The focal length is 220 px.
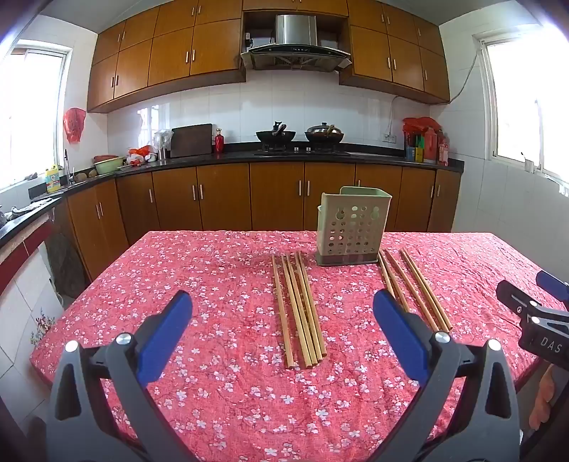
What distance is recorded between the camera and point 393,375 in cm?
19.1

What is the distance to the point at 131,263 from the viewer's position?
1.318ft

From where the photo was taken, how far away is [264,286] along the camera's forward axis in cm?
36.2

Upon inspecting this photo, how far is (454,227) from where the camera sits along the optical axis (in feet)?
5.600

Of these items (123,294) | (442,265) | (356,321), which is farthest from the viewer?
(442,265)

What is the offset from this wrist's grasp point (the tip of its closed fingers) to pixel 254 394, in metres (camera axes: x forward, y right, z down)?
(0.050, -0.030, 0.135)

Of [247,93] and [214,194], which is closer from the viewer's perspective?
[214,194]

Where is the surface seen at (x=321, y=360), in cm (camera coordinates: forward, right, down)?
(22.4, 4.5, 15.1)

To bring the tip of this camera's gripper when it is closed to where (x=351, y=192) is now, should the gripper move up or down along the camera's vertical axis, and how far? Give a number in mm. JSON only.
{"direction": "up", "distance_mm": 116}

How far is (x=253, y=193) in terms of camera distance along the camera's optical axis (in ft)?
5.013

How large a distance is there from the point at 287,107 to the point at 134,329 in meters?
2.055

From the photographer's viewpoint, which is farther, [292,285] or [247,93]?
[247,93]

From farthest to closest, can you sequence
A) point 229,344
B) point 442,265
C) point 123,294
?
point 442,265 → point 123,294 → point 229,344

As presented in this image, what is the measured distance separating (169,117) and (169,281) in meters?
2.080

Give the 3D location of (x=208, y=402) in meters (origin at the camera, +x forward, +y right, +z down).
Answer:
(0.165, -0.078, 0.177)

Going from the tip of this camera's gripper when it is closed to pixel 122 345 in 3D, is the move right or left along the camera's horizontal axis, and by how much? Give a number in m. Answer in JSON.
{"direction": "left", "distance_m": 0.060}

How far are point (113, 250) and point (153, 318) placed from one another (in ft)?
6.094

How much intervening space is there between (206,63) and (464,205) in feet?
8.528

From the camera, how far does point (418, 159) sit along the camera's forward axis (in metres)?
1.790

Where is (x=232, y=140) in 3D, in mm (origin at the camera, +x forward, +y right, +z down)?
(1892, -479, -862)

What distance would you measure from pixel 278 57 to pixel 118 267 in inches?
70.92

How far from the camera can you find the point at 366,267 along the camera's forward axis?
41.7 cm

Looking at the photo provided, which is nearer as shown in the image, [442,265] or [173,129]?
[442,265]

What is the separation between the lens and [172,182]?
144.5 centimetres

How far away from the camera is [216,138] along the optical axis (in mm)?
1799

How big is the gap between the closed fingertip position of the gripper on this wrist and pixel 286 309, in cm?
19.8

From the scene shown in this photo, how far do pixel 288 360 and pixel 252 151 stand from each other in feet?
5.871
